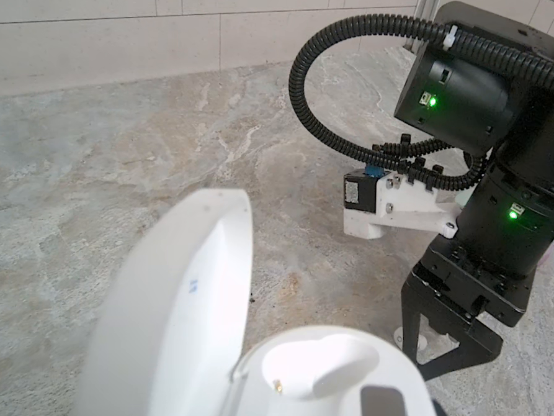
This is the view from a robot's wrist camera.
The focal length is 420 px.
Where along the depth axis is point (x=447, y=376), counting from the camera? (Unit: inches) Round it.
12 inches.
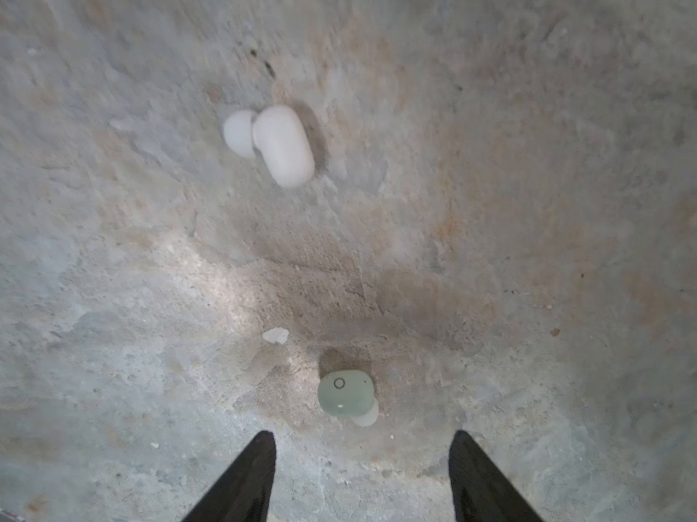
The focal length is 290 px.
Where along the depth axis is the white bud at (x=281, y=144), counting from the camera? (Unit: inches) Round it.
4 inches.
